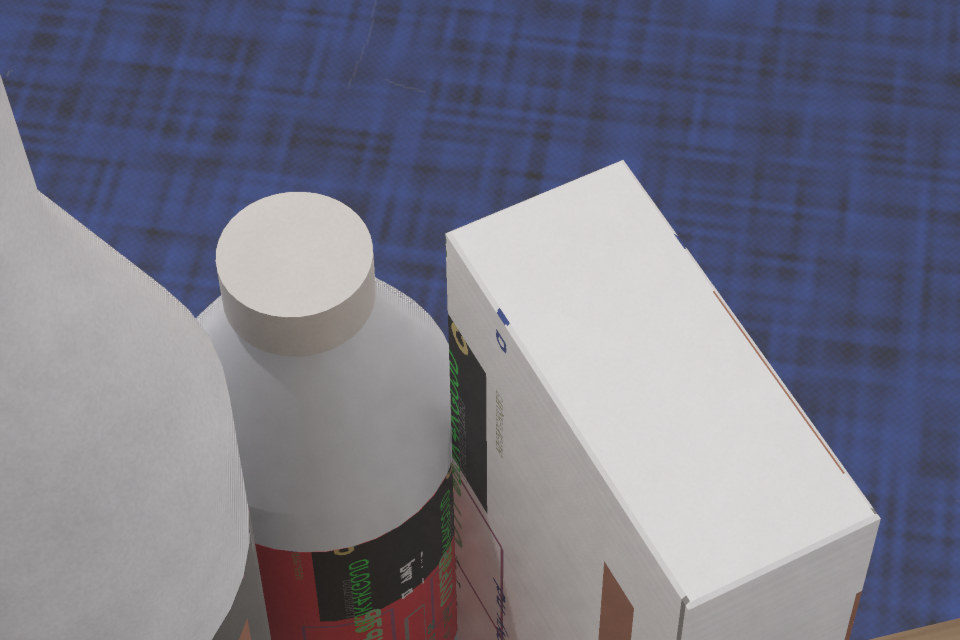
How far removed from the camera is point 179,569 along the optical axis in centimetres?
37.6

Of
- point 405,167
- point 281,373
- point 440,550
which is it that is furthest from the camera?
point 405,167

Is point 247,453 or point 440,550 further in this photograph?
point 440,550

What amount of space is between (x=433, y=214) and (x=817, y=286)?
0.106 meters

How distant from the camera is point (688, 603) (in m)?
0.383

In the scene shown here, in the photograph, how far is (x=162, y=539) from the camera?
0.368 metres

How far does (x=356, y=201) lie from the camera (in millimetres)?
647

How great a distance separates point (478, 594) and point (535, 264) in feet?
0.390

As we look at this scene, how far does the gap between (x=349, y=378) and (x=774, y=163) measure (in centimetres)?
23.0

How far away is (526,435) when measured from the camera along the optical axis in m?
0.432

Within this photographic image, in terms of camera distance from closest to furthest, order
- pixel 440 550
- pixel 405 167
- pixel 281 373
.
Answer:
1. pixel 281 373
2. pixel 440 550
3. pixel 405 167

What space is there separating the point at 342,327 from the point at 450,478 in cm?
6.1

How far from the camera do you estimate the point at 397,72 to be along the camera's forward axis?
675 millimetres

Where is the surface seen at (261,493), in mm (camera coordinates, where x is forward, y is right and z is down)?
(467, -43, 34)

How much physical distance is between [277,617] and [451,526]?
4.2cm

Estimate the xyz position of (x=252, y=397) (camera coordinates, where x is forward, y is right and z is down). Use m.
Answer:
(0.460, -0.044, 0.015)

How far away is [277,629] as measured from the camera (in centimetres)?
51.0

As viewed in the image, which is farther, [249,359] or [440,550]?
[440,550]

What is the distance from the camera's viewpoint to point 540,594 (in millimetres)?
468

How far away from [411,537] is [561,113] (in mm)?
206

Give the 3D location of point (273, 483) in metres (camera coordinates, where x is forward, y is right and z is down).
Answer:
(0.466, -0.041, 0.032)

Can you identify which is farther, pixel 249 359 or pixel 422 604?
pixel 422 604

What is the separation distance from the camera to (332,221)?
0.453 m
